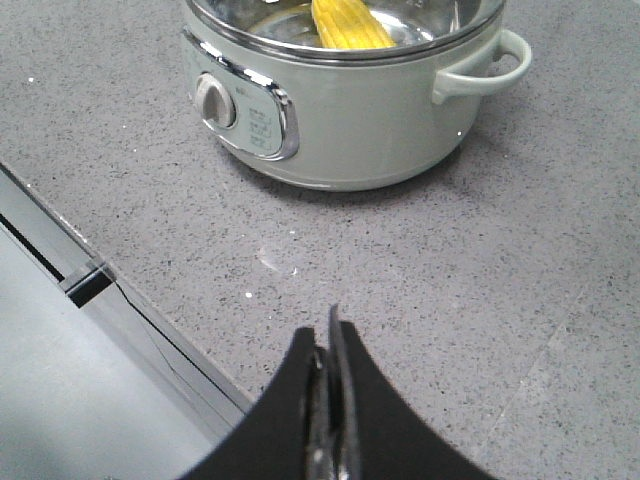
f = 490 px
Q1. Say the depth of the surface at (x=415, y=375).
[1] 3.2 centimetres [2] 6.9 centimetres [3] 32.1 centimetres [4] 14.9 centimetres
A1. 3

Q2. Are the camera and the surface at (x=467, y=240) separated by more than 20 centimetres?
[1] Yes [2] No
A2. 1

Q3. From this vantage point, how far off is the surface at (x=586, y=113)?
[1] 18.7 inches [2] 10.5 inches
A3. 1

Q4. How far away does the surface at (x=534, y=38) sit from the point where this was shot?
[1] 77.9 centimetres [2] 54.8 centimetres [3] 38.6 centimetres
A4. 2

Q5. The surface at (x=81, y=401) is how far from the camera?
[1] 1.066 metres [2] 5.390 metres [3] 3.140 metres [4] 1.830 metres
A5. 1

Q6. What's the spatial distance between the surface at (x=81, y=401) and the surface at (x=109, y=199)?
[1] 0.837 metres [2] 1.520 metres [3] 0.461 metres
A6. 1

